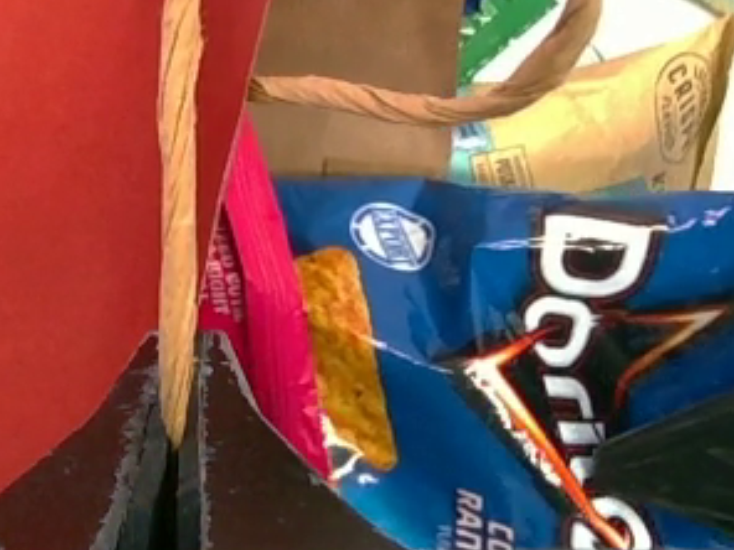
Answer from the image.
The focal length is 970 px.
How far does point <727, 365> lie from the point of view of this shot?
About 30.0 cm.

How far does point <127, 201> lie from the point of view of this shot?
About 16.4 cm.

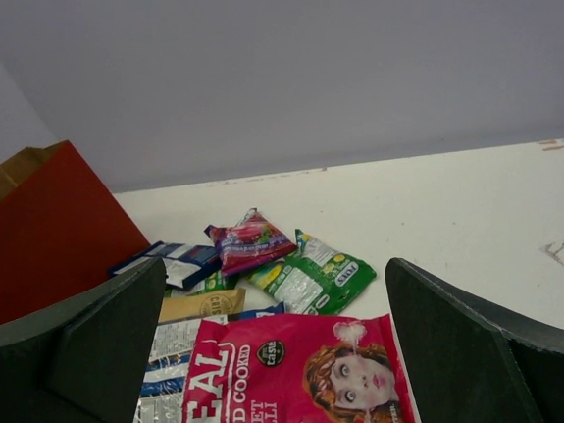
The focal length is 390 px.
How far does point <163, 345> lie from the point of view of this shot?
About 46.1 cm.

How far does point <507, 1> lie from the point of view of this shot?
About 57.7 cm.

